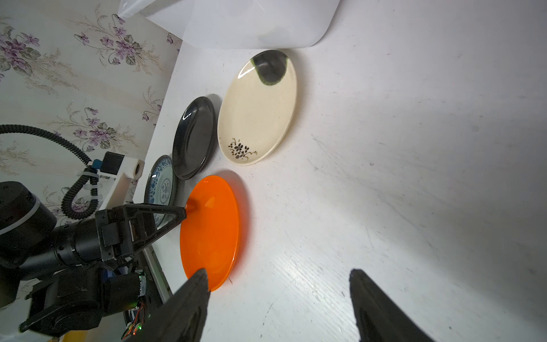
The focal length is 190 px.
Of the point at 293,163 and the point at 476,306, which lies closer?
the point at 476,306

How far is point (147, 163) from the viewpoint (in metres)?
0.549

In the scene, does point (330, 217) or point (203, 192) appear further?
point (203, 192)

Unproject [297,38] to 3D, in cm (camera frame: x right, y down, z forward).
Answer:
(2.4, -13.9, 21.7)

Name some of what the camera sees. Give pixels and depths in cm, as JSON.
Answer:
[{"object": "blue-patterned plate", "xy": [161, 183], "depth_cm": 44.7}]

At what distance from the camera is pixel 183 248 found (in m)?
0.309

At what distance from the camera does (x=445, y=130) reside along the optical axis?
0.459 ft

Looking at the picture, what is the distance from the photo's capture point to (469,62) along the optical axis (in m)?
0.138

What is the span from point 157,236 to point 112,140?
17.55 inches

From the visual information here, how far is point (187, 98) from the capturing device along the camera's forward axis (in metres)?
0.447

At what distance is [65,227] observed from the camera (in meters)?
0.245

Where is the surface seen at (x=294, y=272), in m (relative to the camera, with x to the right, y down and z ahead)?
(0.018, 0.099, 0.197)

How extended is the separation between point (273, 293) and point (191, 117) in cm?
33.3

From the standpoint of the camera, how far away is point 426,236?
136mm

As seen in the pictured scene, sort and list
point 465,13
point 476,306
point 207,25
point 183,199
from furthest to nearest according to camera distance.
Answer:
1. point 183,199
2. point 207,25
3. point 465,13
4. point 476,306

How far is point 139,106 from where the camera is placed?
57.4 centimetres

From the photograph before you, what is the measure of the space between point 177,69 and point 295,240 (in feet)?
1.799

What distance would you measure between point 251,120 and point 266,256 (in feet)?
0.571
